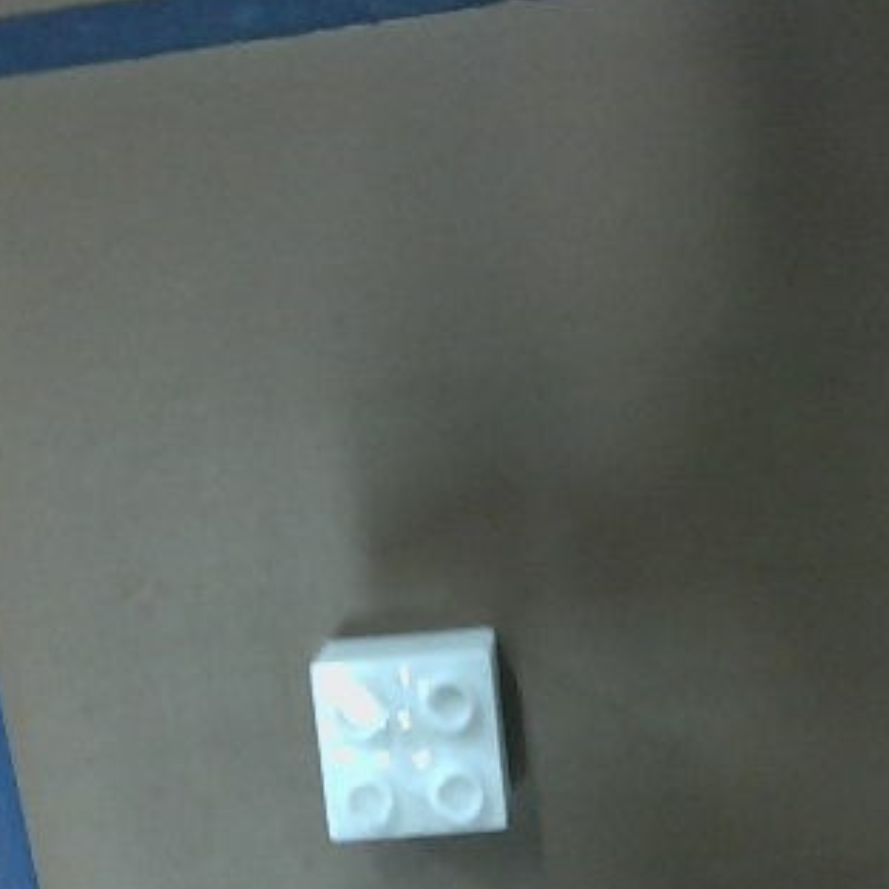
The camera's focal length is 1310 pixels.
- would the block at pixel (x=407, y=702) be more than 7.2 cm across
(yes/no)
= No.
